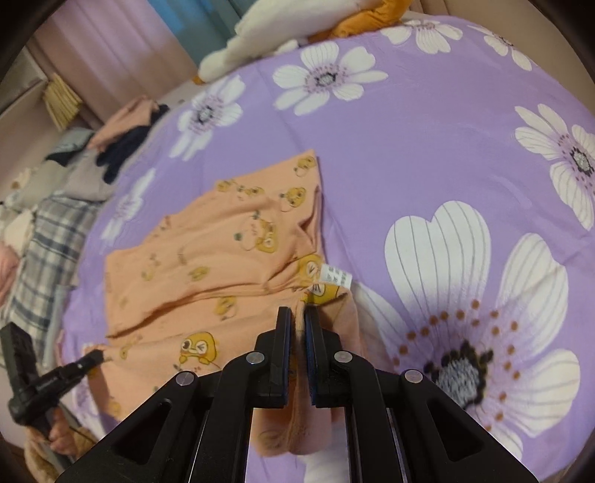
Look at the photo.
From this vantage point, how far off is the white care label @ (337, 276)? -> ~145 millimetres
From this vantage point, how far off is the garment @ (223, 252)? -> ~211 millimetres
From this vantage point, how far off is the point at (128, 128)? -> ~506 millimetres
